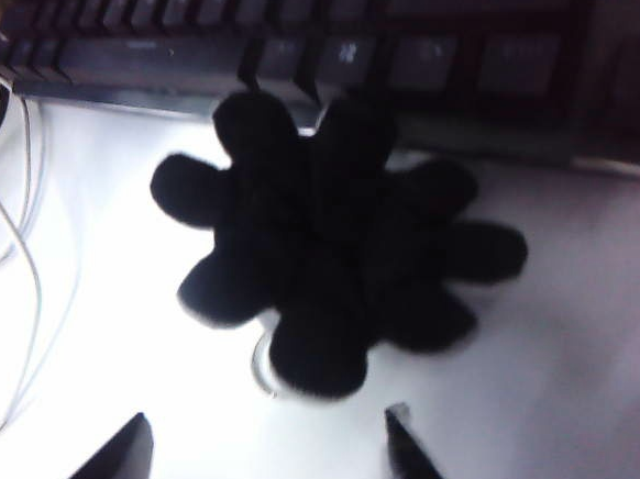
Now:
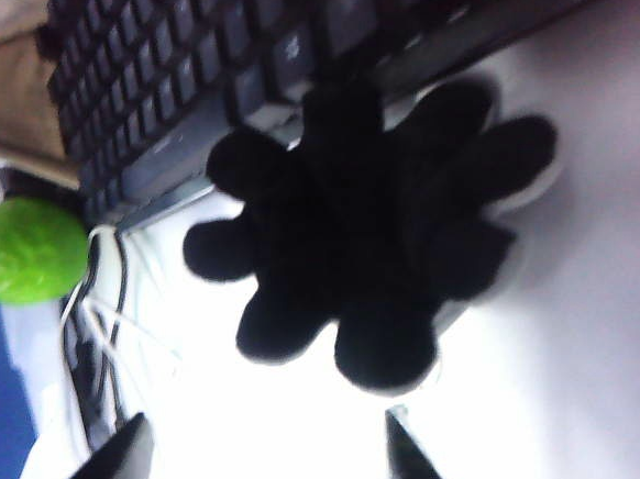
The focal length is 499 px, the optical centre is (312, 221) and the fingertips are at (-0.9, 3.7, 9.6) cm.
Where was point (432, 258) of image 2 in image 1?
[394, 303]
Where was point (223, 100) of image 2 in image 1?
[244, 49]
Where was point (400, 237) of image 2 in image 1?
[366, 269]
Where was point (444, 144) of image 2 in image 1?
[431, 210]
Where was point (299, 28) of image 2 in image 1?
[365, 40]
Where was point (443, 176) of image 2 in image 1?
[424, 237]
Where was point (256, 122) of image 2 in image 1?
[271, 91]
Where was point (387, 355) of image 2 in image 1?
[324, 366]
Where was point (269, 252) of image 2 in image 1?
[244, 220]
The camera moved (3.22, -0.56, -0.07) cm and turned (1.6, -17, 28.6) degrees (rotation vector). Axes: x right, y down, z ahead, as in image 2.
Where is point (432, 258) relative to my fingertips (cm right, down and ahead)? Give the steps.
Same point in image 1: (394, 303)
Lens distortion: small
Without the rotation = (394, 303) rotated by (-1.6, 17, -28.6) degrees = (591, 232)
Shift in x = 591 − 432 = 159 px
Pixels from centre = 591 − 312 = 279 px
Depth = (focal length × move right − pixels from centre × move ahead) / shift = (499 × 3.22 − 279 × (-0.07)) / 159 = (1606.78 − (-19.53)) / 159 = 1626.31 / 159 = 10.2 cm
Right of the camera = (x − centre x) × depth / focal length = (432 − 312) × 10.2 / 499 = 2.5 cm
Down from the camera = (y − centre y) × depth / focal length = (258 − 221) × 10.2 / 499 = 0.8 cm
From the fingertips = (right, down, depth) − fingertips = (2.5, 0.8, 10.2) − (-0.9, 3.7, 9.6) = (3.4, -2.9, 0.6) cm
Between the fingers? no
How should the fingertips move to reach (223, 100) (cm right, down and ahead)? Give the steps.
Same point in image 1: (244, 49)
Lens distortion: small
Without the rotation = (244, 49) rotated by (-1.6, 17, -28.6) degrees = (318, 83)
Shift in x = 318 − 223 = 95 px
Pixels from centre = 318 − 312 = 6 px
Depth = (focal length × move right − pixels from centre × move ahead) / shift = (499 × 3.22 − 6 × (-0.07)) / 95 = (1606.78 − (-0.42)) / 95 = 1607.2 / 95 = 16.9 cm
Right of the camera = (x − centre x) × depth / focal length = (223 − 312) × 16.9 / 499 = -3.0 cm
Down from the camera = (y − centre y) × depth / focal length = (100 − 221) × 16.9 / 499 = -4.1 cm
From the fingertips = (right, down, depth) − fingertips = (-3.0, -4.1, 16.9) − (-0.9, 3.7, 9.6) = (-2.1, -7.8, 7.3) cm
Between the fingers? no
